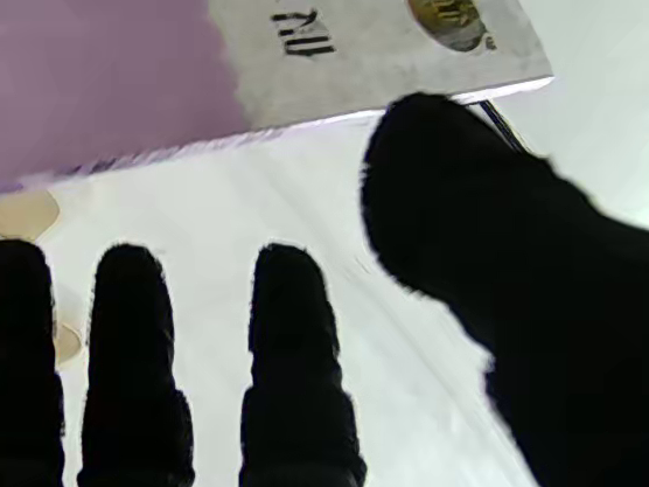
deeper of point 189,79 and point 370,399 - Point 370,399.
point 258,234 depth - 689mm.
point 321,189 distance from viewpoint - 785mm.
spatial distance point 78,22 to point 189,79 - 26mm.
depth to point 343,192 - 810mm.
